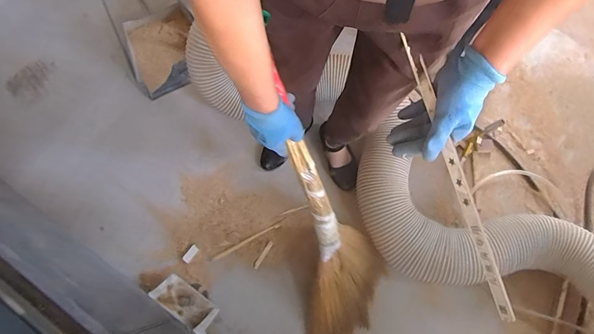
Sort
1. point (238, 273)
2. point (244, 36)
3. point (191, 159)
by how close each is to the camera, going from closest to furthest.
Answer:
point (244, 36)
point (238, 273)
point (191, 159)

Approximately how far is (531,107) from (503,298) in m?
1.107

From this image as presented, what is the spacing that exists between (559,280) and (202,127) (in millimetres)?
1314

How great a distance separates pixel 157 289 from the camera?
101.0cm

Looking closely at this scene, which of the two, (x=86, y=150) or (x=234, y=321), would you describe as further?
(x=86, y=150)

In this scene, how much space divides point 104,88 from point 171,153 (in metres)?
0.400

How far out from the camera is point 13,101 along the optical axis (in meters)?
1.319

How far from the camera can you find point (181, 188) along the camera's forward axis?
1.214 metres

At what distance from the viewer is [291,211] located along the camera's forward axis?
45.48 inches

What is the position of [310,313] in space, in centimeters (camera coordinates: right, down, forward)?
(4.1, 44.4, 103.8)

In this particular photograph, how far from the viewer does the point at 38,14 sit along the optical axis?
145.9cm

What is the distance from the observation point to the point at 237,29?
0.389 metres

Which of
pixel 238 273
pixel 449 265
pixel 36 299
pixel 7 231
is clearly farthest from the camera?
pixel 238 273

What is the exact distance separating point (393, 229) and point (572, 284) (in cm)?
62.6

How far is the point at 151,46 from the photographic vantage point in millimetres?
1346

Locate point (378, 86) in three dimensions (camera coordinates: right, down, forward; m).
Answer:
(0.164, -0.162, 0.681)

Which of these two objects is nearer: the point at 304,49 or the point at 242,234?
the point at 304,49

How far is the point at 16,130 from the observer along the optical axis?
1.264m

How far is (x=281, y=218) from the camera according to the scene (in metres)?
1.161

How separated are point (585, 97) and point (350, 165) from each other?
1.030 meters

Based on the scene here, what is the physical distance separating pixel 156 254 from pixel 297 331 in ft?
1.709

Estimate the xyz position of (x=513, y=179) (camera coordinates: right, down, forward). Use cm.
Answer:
(77.2, 4.5, 120.4)

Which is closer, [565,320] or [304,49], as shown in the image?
[304,49]
